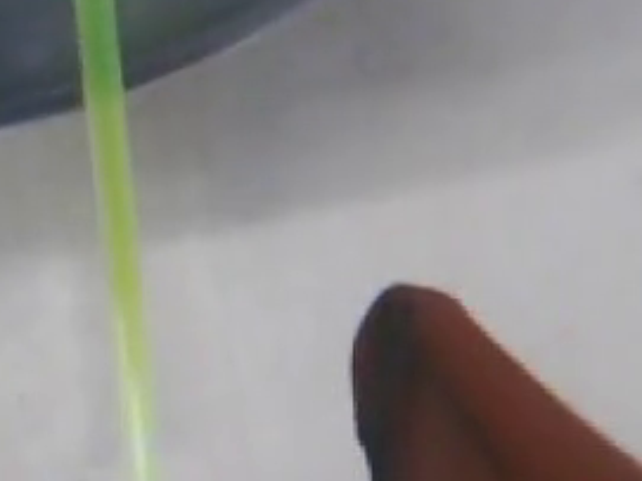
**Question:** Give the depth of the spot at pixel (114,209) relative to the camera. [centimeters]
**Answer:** 17.3 centimeters

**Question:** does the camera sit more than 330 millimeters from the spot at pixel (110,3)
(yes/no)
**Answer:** no

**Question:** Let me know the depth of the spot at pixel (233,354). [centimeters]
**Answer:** 18.9 centimeters

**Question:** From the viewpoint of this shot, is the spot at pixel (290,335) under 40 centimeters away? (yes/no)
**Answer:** yes

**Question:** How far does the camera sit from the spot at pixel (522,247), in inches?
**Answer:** 7.8 inches

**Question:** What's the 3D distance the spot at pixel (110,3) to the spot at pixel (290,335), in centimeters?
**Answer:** 6.4 centimeters

